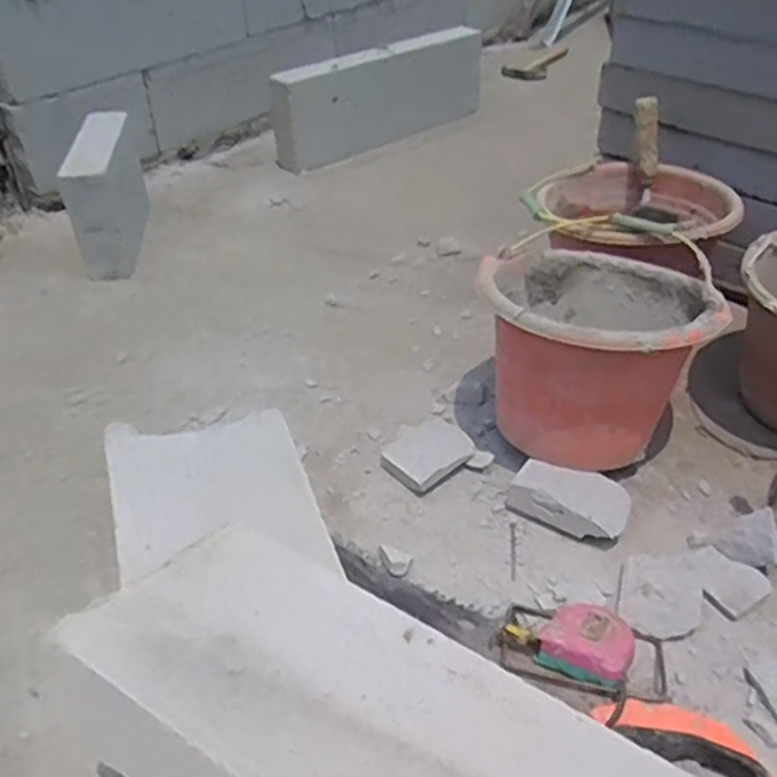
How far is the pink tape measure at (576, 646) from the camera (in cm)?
73.2
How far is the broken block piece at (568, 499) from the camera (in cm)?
88.6
